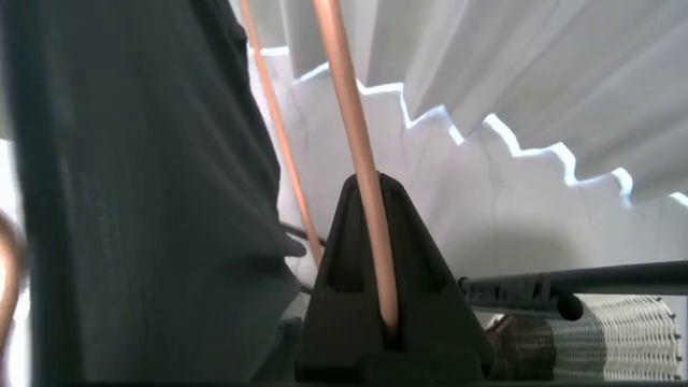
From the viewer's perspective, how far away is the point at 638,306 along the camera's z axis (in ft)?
2.143

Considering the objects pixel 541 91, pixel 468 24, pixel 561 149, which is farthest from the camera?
pixel 561 149

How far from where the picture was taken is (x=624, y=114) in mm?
940

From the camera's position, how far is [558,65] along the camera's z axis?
2.852 feet

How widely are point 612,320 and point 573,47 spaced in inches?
24.42

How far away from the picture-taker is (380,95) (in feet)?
3.962

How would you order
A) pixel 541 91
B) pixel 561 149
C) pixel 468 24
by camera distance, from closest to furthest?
pixel 468 24 → pixel 541 91 → pixel 561 149

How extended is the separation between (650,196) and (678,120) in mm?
331

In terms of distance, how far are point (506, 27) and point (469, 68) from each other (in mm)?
180

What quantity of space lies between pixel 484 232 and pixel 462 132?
0.346m

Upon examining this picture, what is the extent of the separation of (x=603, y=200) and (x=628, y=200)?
0.088 m

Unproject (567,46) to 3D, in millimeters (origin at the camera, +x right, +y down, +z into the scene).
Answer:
(532, -350, 808)

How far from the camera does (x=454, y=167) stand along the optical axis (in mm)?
1169

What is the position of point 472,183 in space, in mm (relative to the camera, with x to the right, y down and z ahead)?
(437, -37, 1161)

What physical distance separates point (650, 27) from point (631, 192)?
664 millimetres

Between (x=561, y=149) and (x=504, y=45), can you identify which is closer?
(x=504, y=45)

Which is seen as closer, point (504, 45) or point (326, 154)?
point (504, 45)

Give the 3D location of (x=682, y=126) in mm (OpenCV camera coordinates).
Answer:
(885, -177, 888)

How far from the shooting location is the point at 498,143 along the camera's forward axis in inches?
46.93

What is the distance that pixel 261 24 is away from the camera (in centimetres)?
110.9

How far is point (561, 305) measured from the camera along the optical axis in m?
0.309

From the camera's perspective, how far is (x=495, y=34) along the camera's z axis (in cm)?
81.6

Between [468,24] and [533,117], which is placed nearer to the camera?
[468,24]
